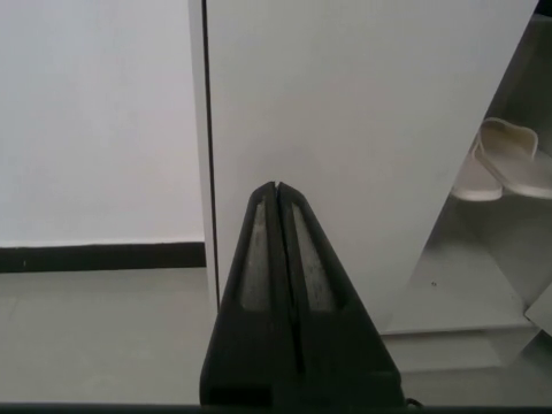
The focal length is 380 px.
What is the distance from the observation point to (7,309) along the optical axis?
1.866 feet

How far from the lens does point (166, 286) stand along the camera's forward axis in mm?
623

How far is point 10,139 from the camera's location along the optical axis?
48.2 cm

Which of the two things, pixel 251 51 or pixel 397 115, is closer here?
pixel 251 51

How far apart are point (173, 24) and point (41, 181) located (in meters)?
0.300

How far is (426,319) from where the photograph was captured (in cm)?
49.1

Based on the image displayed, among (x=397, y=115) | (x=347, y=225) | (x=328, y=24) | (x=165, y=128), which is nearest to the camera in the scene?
(x=328, y=24)

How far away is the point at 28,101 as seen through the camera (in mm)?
454

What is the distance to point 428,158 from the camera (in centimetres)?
29.5

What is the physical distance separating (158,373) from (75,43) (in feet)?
1.449

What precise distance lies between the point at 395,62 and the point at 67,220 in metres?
0.536

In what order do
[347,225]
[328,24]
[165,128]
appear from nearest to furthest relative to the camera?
[328,24] → [347,225] → [165,128]

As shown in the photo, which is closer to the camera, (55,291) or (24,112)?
(24,112)

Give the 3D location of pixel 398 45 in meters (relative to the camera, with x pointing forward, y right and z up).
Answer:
(0.236, 0.074, 0.098)

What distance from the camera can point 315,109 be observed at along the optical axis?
0.832 feet

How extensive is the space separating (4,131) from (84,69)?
0.493ft

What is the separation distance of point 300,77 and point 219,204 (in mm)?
109

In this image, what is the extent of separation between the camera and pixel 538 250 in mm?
496

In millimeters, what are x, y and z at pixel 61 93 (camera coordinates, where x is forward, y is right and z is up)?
(453, -270, 142)

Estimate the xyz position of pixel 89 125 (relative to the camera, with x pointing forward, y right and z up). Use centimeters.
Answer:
(48.4, -24.9, 10.8)

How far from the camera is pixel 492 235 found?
578 millimetres

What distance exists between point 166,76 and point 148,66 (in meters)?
0.023
